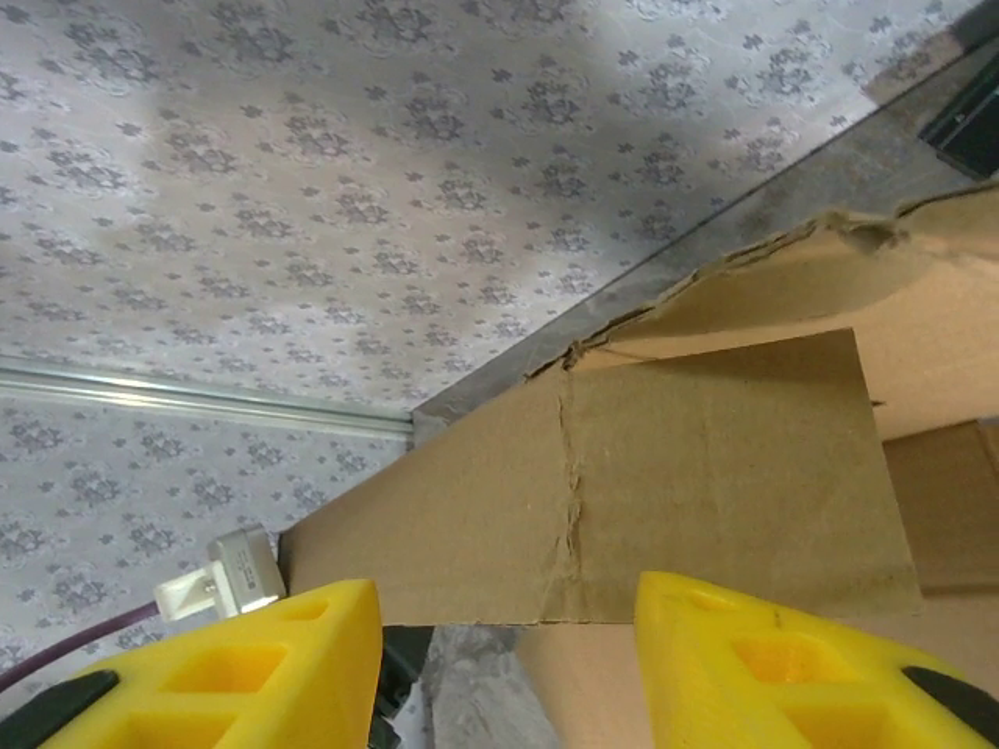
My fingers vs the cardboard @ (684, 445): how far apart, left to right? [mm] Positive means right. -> 30
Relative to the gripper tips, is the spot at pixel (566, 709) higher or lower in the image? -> Lower.
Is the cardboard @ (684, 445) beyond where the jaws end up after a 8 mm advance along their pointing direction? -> Yes.
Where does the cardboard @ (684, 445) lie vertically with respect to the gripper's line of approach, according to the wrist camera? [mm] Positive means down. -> -17
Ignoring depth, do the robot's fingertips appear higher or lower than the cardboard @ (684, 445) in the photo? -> Lower.
